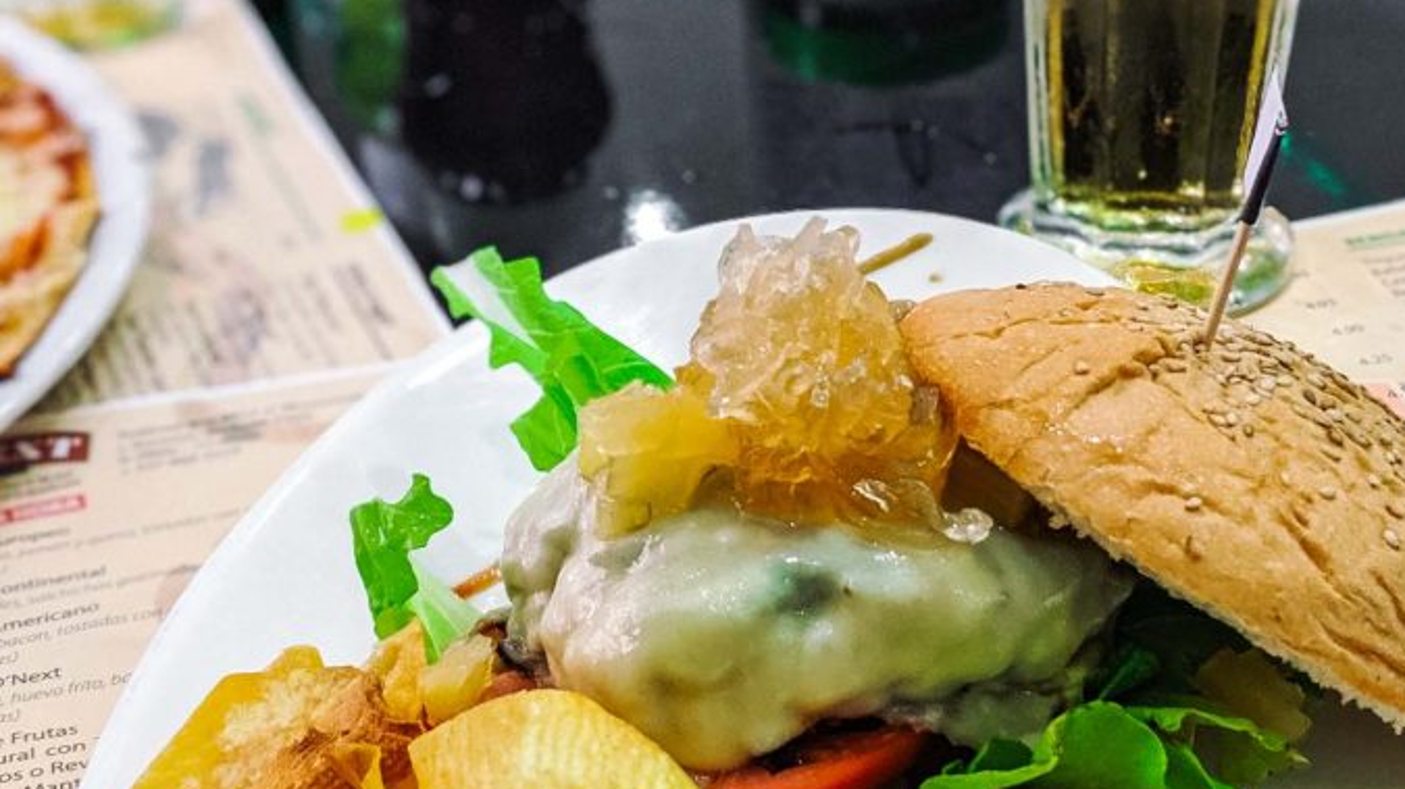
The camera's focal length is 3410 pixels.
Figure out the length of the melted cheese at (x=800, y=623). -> 0.09 metres
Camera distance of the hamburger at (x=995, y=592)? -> 0.54 metres
